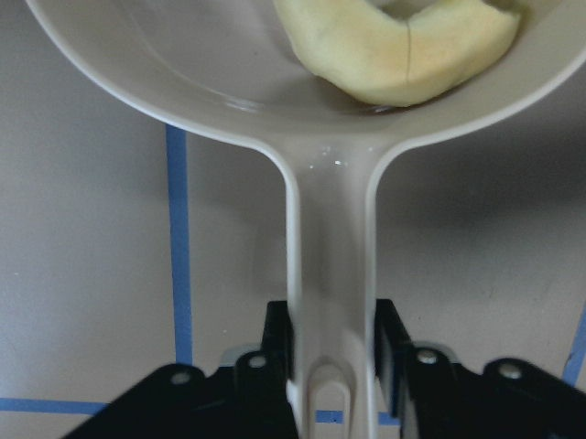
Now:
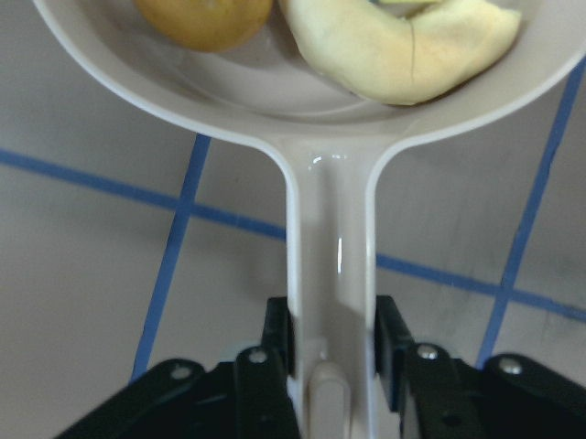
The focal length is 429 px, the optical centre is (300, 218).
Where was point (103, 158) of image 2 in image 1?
[83, 388]
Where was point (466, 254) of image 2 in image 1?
hidden
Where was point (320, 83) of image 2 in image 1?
hidden
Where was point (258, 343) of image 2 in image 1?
on the gripper
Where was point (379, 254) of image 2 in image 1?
hidden
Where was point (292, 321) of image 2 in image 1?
moved
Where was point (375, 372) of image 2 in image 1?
moved
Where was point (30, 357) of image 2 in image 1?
out of view
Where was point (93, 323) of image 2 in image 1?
out of view
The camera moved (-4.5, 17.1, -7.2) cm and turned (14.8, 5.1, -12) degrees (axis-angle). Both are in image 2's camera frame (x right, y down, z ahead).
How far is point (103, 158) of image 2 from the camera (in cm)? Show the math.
Match in image 1: (83, 388)
Lens distortion: small
Corrected for the turn = (83, 388) rotated by (-14.8, -5.1, 12) degrees = (-54, 482)
Shift in y = 482 - 158 = 324 px
Pixels from centre = 482 - 218 = 264 px
Depth = (focal length * move down - pixels from centre * move ahead) / shift = (429 * 17.1 - 264 * (-7.2)) / 324 = (7335.9 - (-1900.8)) / 324 = 9236.7 / 324 = 28.5 cm
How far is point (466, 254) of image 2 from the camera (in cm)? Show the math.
Match in image 1: hidden, so can't triangulate
Depth ~ 30.8 cm
